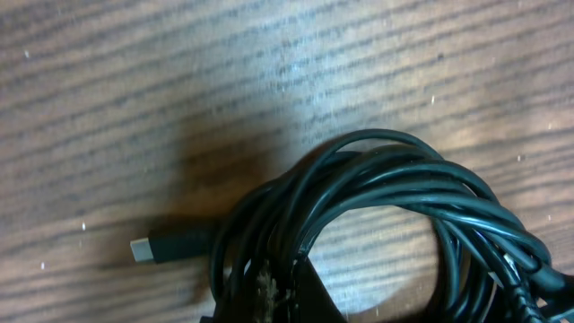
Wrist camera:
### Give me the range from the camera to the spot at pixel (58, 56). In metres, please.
0.094 m

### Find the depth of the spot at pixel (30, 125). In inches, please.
3.7 in

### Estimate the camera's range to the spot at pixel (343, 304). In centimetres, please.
11.8 cm

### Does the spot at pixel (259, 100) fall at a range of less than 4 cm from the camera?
no

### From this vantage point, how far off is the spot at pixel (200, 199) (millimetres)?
105 mm

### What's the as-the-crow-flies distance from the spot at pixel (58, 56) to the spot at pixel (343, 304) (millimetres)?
136 mm

